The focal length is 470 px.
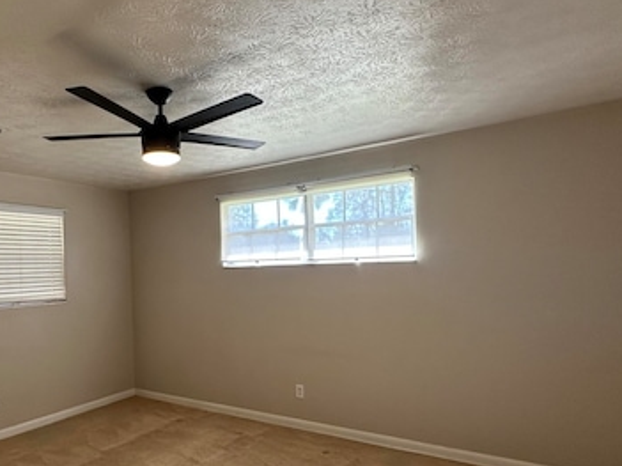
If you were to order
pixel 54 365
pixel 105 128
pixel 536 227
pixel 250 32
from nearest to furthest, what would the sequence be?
pixel 250 32, pixel 105 128, pixel 536 227, pixel 54 365

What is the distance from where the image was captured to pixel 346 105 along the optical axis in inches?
122

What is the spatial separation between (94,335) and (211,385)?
4.65ft

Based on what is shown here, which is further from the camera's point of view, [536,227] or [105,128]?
[536,227]

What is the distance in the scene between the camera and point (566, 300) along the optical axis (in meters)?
3.52

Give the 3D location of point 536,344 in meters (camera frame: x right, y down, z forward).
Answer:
(1.51, 0.80, 3.58)

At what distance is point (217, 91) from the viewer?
8.59 feet

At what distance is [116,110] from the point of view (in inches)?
79.9

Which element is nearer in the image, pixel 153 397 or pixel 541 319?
pixel 541 319

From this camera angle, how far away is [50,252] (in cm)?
438

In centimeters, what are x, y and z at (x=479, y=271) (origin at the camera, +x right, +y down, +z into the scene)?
(118, 31, 376)

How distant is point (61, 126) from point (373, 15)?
6.82ft

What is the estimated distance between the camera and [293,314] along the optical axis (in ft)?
14.5

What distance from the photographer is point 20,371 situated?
398cm

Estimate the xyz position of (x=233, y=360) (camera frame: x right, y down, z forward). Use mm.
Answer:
(-823, 1319, 4694)

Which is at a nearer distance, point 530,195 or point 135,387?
point 530,195

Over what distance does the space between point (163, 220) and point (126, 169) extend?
0.99 metres

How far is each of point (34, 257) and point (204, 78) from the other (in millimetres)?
2973

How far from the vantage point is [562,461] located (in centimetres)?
346

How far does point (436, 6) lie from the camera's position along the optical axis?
2027mm

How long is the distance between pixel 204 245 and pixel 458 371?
8.68 ft

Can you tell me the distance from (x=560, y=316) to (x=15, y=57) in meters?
3.61

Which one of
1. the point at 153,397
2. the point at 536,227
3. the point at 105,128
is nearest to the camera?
the point at 105,128
